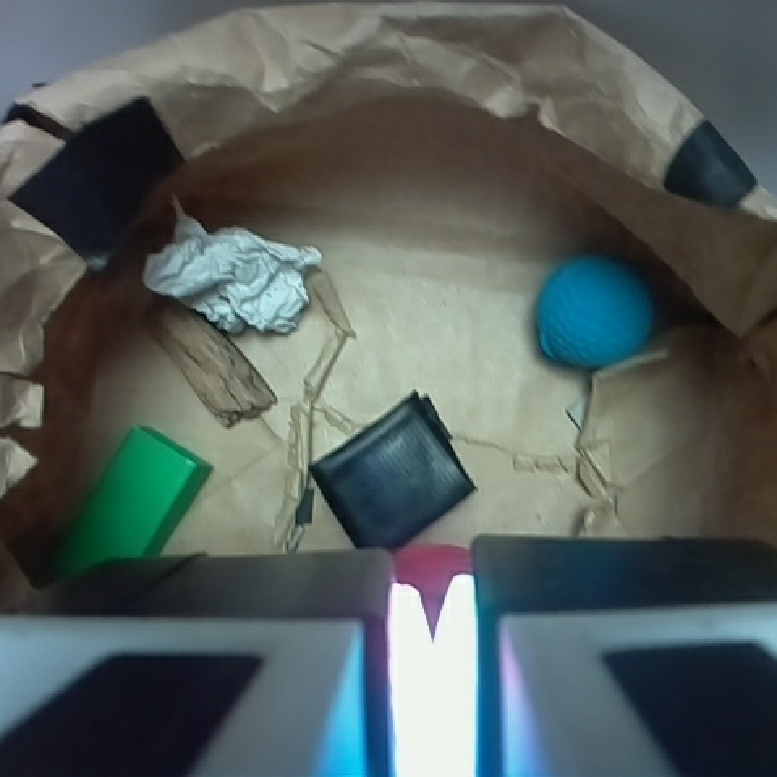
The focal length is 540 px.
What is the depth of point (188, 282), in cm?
16.4
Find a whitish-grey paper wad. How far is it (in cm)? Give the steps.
Position in the image: (233, 277)
Opposite edges: (157, 252), (308, 302)
Size in the image = sqrt((308 - 157)^2 + (302 - 252)^2) = 159 px
Physical size ≈ 5.5 cm
Distance = focal length * physical size / size in the image = 540 * 5.5 / 159 = 18.7 cm
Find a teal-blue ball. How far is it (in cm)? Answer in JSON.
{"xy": [594, 311], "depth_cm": 18.1}
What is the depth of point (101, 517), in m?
0.184
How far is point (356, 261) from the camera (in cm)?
20.9
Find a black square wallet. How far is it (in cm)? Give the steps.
Position in the image: (392, 470)
Opposite edges: (339, 518), (450, 438)
Size in the image = sqrt((450 - 339)^2 + (518 - 438)^2) = 137 px
Physical size ≈ 4.7 cm
Distance = focal length * physical size / size in the image = 540 * 4.7 / 137 = 18.5 cm
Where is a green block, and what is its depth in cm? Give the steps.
Position in the image: (130, 499)
Opposite edges: (91, 494), (167, 541)
Size in the image = sqrt((167 - 91)^2 + (541 - 494)^2) = 89 px
Physical size ≈ 3.1 cm
Distance = focal length * physical size / size in the image = 540 * 3.1 / 89 = 18.8 cm
